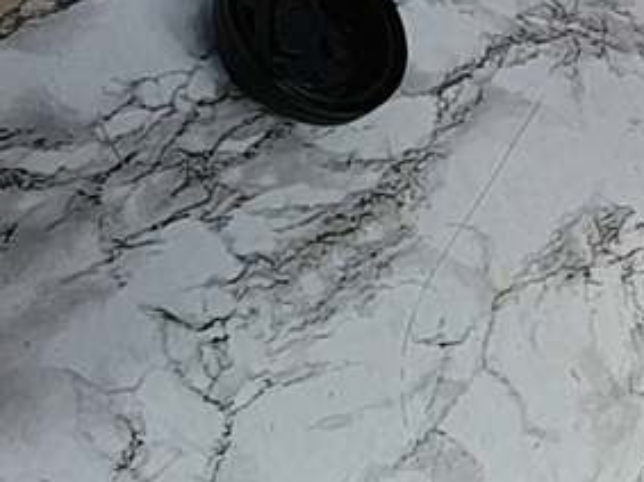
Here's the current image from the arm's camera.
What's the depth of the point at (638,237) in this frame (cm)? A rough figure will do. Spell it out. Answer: forty-two centimetres
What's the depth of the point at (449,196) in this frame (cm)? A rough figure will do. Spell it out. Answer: thirty-six centimetres
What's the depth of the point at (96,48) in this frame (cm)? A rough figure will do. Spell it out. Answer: twenty-nine centimetres
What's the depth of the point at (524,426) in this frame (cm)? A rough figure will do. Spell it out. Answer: thirty-three centimetres
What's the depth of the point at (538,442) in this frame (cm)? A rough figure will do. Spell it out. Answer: thirty-three centimetres
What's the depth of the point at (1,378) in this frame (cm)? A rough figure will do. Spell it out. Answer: twenty-four centimetres
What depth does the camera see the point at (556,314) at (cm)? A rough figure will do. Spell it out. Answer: thirty-seven centimetres
